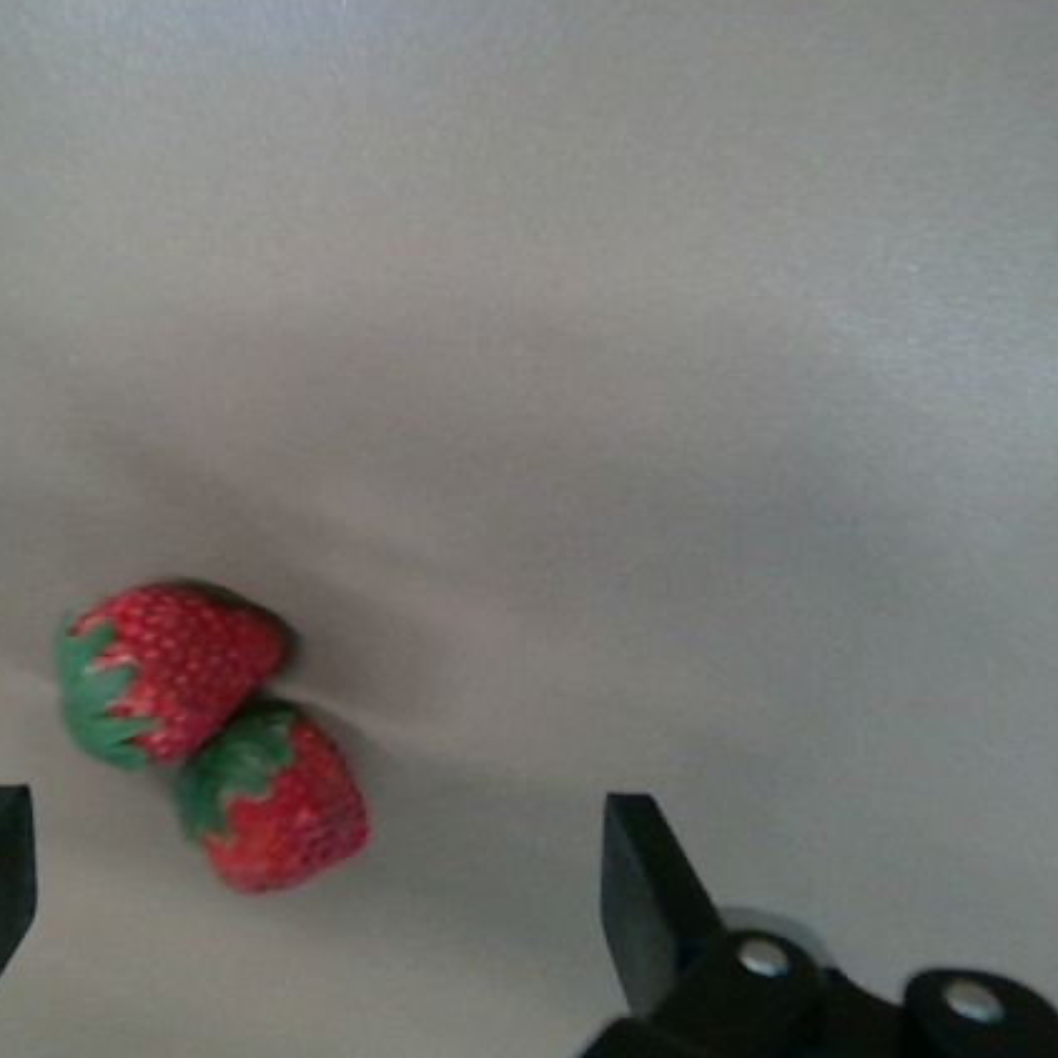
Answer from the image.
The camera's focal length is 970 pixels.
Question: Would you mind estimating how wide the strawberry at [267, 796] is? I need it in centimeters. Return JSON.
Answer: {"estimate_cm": 3.0}

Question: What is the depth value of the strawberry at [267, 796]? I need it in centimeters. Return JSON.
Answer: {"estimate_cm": 17.0}

